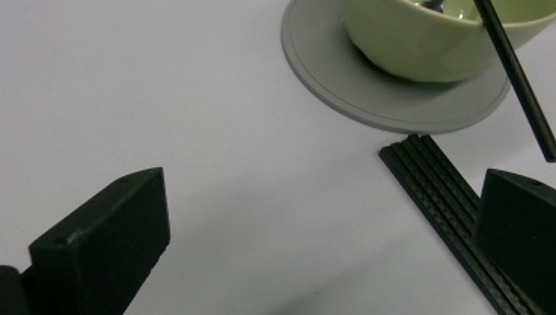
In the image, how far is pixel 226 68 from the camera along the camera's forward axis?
8.23 inches

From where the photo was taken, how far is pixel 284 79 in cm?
20.6

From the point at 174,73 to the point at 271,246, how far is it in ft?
0.406

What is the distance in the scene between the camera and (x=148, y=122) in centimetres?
18.8

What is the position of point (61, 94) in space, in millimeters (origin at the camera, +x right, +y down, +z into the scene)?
(-127, -37, 197)

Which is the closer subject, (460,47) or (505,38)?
(505,38)

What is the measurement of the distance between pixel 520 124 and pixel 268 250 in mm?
171

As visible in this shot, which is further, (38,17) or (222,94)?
(38,17)

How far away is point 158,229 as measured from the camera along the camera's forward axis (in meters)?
0.083

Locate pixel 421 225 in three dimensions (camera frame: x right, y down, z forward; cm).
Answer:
(7.2, 3.4, 16.1)

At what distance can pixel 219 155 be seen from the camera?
0.178 m

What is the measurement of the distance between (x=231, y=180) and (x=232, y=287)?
53 millimetres

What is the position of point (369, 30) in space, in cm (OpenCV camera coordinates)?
(4.8, -6.6, 16.9)

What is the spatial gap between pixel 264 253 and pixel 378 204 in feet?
0.208

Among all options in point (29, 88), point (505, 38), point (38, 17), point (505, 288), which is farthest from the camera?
point (38, 17)

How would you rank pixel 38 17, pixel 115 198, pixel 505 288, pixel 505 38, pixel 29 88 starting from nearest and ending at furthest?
pixel 115 198 → pixel 505 38 → pixel 505 288 → pixel 29 88 → pixel 38 17

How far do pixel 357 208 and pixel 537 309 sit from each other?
0.297ft

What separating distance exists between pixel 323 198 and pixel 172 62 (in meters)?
0.129

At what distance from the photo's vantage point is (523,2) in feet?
0.601

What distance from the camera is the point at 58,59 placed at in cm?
21.0

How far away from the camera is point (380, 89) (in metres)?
0.198

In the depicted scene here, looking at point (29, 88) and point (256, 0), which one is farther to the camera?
point (256, 0)

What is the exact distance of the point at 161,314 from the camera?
0.141 meters
